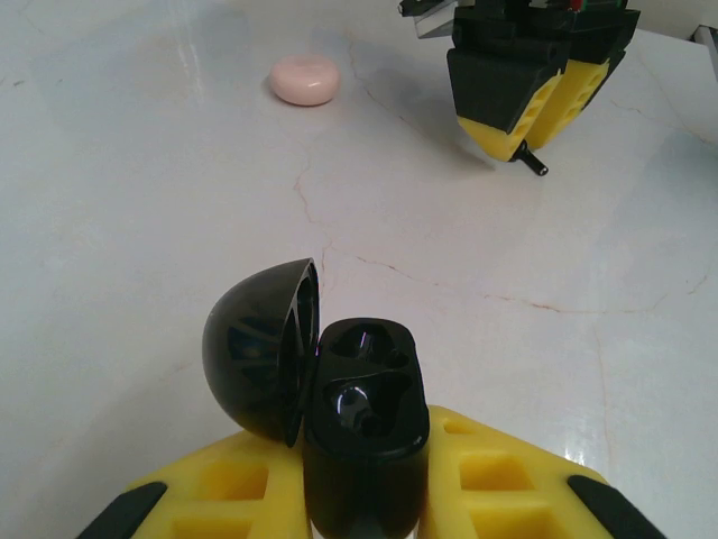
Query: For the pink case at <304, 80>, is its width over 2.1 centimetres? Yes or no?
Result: yes
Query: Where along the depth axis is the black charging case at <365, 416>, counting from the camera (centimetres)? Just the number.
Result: 7.7
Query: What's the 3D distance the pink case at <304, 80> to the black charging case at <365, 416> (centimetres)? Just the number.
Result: 27.1
